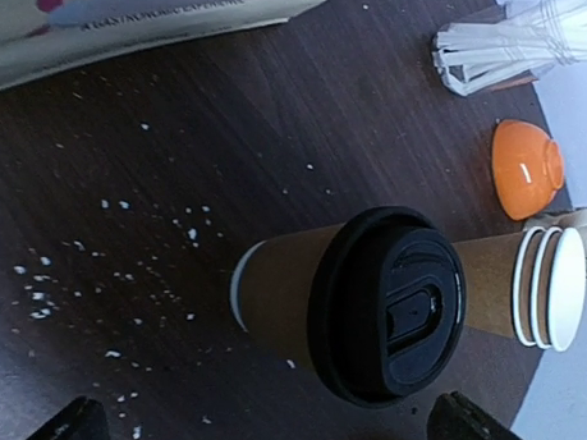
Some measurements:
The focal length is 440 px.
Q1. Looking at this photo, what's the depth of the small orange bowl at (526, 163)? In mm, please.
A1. 414

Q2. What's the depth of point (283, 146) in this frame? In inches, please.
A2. 10.4

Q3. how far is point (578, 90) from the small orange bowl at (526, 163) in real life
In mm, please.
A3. 225

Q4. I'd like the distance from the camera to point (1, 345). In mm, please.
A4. 163

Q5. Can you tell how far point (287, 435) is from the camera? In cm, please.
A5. 26.0

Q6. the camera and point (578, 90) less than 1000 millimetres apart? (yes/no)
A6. yes

